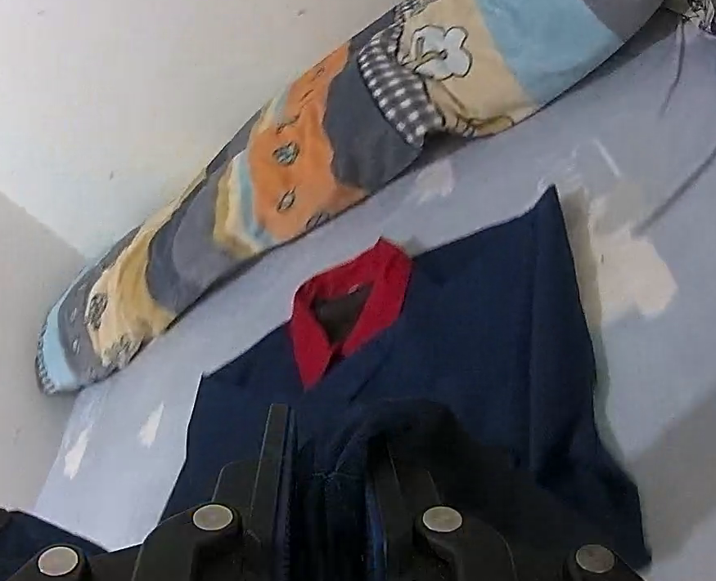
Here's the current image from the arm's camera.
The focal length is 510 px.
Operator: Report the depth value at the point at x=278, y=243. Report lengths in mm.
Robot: about 857mm
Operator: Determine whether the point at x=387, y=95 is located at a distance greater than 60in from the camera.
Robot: no
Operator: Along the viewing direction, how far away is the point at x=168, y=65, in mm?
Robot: about 1111mm
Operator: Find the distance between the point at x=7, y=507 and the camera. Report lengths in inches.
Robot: about 39.0in
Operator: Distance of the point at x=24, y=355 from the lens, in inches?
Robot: about 49.0in
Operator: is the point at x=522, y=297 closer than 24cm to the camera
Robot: no
